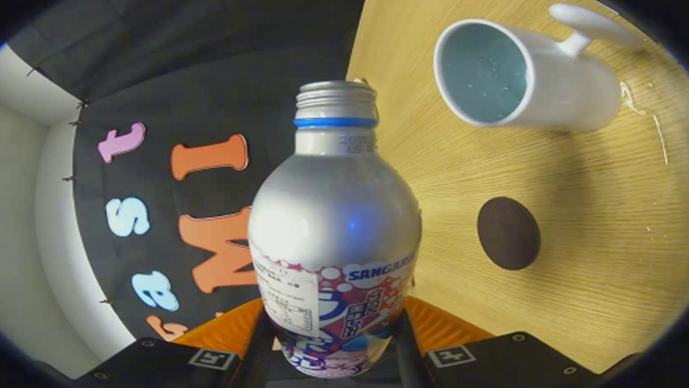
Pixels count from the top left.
the black cloth booth wall at (217, 57) depth estimate (cm) ... 66.1
the spot at pixel (339, 274) depth estimate (cm) ... 7.9
the silver bottle at (333, 225) depth estimate (cm) ... 7.6
the round dark coaster at (508, 232) depth estimate (cm) ... 18.7
the spot at pixel (133, 130) depth estimate (cm) ... 65.8
the spot at pixel (380, 189) depth estimate (cm) ... 8.4
